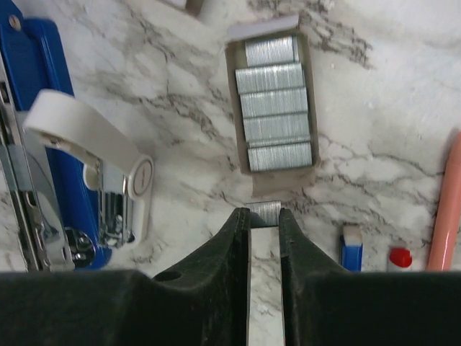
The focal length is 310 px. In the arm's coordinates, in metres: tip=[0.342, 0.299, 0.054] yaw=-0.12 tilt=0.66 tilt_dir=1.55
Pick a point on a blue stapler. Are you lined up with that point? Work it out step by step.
Blue stapler: pixel (17, 61)
Where the gripper would land if lowered vertically: (272, 193)
Error right in the picture ≈ -0.122 m
Error up in the picture ≈ 0.073 m
Picture right, in the arm's axes = (cos(yaw), sin(yaw)) = (cos(-0.12), sin(-0.12)) = (0.993, -0.120)
Picture up, in the arm's axes = (-sin(yaw), cos(yaw)) = (0.120, 0.993)
Move = error right · picture right + error up · picture up = -0.122 · (0.993, -0.120) + 0.073 · (0.120, 0.993) = (-0.112, 0.087) m
Goal = tip + move = (0.342, 0.299) + (-0.112, 0.087) = (0.230, 0.386) m
Distance to move = √((-0.112)² + 0.087²) = 0.142 m
Lined up (within 0.02 m)? 0.142 ≥ 0.02, so no
